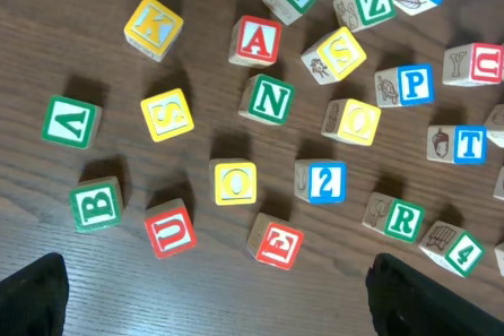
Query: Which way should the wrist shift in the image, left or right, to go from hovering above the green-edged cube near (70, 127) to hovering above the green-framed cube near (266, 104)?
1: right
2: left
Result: 1: right
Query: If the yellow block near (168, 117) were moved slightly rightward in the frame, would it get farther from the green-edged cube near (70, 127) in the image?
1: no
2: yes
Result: 2: yes
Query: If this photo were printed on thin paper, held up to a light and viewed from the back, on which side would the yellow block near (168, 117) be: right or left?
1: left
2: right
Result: 2: right
